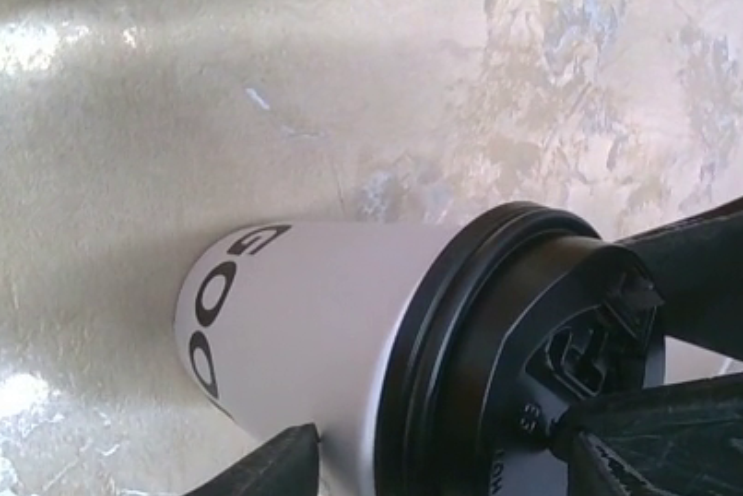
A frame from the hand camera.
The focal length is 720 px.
- TCP advance needed to reach the cup at 303,342 (centimeters): 2.1
- gripper lateral delta to the cup at 303,342 (centimeters): left: 3.0
